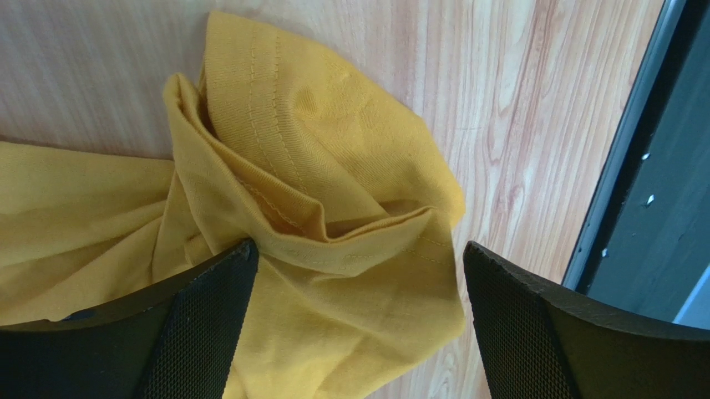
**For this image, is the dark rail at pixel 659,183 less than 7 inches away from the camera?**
No

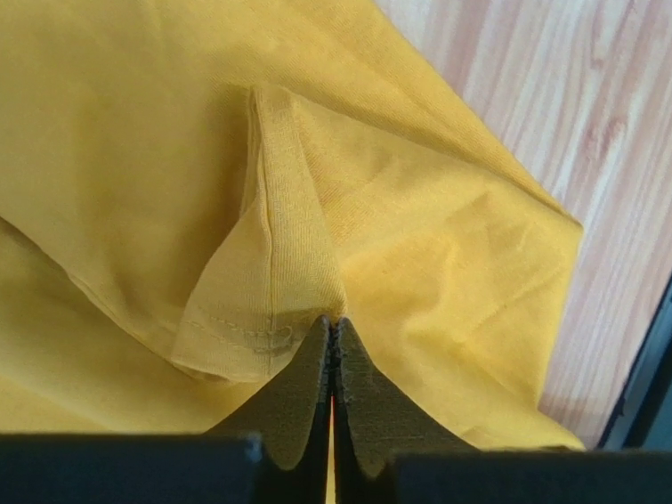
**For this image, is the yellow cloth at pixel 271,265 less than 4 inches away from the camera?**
No

